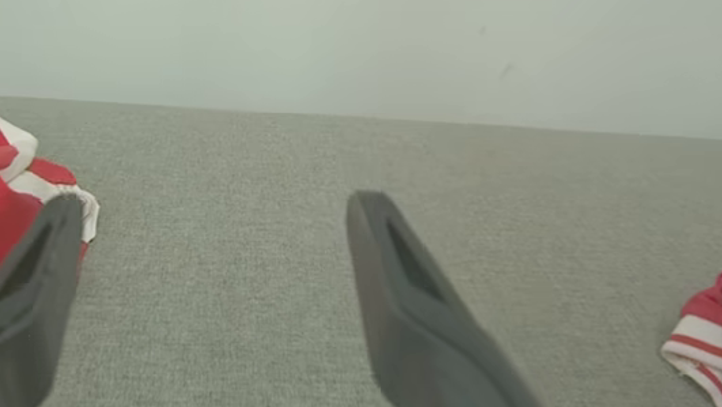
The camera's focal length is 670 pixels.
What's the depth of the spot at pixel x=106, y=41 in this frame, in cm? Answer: 57.0
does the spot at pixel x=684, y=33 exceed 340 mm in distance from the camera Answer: Yes
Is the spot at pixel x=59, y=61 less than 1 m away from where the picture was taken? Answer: Yes
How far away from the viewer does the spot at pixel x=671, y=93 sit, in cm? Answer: 71.1
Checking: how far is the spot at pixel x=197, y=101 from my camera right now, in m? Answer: 0.613
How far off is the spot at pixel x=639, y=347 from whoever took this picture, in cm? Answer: 29.9
